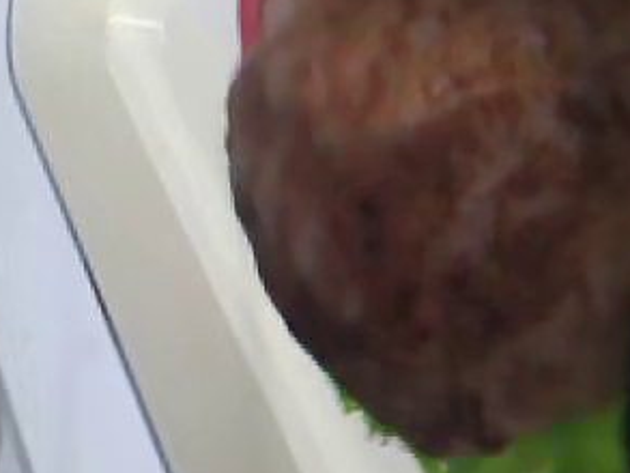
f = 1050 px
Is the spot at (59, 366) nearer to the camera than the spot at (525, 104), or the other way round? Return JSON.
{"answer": "spot at (525, 104)"}
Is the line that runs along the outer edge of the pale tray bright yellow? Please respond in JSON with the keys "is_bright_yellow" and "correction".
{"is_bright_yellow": false, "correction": "The line along the outer edge is dark bluish-grey."}
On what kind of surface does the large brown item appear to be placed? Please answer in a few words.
A white tray or dish
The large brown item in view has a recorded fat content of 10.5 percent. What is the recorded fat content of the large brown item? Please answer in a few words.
10.5 percent
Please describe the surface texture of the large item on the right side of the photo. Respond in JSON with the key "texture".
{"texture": "uneven and mottled"}
